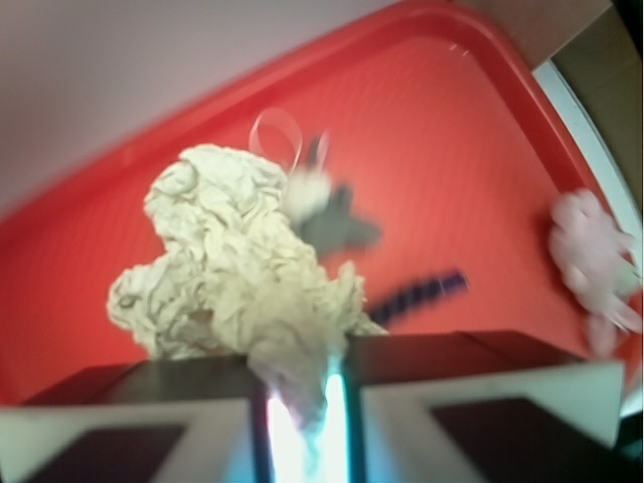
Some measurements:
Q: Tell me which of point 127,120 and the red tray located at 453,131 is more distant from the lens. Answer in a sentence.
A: That's the red tray located at 453,131.
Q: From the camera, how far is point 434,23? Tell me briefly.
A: 20.9 centimeters, roughly.
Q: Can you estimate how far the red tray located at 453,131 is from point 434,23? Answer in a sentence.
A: They're about 7.3 centimeters apart.
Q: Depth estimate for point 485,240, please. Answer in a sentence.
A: It's 20.8 centimeters away.
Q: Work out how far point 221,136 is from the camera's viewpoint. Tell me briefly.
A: Estimated at 20.3 centimeters.
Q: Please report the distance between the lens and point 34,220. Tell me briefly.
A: About 19.3 centimeters from the camera.
